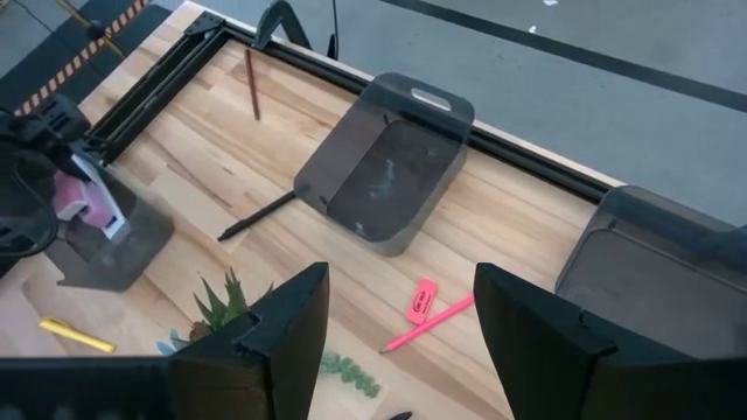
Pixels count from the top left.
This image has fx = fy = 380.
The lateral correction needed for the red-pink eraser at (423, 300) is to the right.
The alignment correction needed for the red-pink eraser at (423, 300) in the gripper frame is 4.9 cm right and 18.4 cm down.
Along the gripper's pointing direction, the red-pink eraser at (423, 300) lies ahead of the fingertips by 26.8 cm.
